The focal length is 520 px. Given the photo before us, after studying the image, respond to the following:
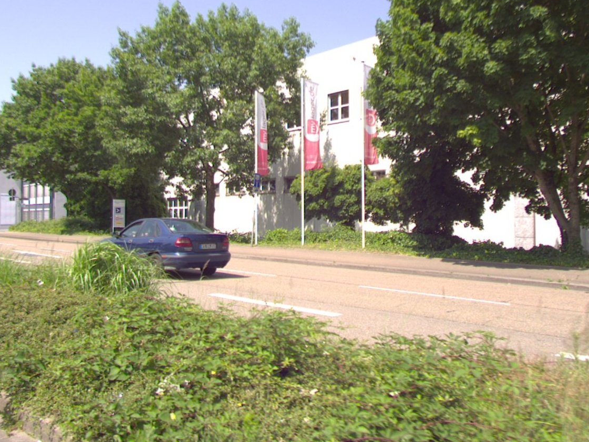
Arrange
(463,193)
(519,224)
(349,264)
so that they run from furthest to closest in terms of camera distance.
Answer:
(519,224), (463,193), (349,264)

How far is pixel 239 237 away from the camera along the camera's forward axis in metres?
11.3

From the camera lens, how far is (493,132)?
1374 centimetres

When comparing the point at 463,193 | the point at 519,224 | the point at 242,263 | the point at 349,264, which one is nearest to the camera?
the point at 242,263

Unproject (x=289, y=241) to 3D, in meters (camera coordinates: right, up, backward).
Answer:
(-0.21, -0.92, -24.26)

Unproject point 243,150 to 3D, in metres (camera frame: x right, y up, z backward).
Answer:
(-2.61, 3.53, -26.66)

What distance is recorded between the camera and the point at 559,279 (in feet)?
39.9

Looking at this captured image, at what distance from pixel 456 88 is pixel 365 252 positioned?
7019 mm

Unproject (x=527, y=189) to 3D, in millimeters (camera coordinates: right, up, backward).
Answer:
(9361, 1236, -20905)

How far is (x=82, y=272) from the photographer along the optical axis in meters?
13.1

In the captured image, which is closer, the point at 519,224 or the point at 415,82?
the point at 415,82

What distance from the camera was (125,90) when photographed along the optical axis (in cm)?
2735

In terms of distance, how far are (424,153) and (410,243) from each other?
3501mm

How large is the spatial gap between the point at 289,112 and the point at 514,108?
17.8 m

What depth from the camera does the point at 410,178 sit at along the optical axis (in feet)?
67.2

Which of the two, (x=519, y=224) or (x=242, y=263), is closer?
(x=242, y=263)

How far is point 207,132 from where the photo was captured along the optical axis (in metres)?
28.9

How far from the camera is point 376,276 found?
44.3 feet

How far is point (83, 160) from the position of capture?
1445 inches

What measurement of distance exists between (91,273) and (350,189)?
14.1 m

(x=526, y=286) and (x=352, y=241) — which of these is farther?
(x=352, y=241)

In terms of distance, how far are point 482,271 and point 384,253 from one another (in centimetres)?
579

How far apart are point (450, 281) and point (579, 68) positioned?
6275 millimetres
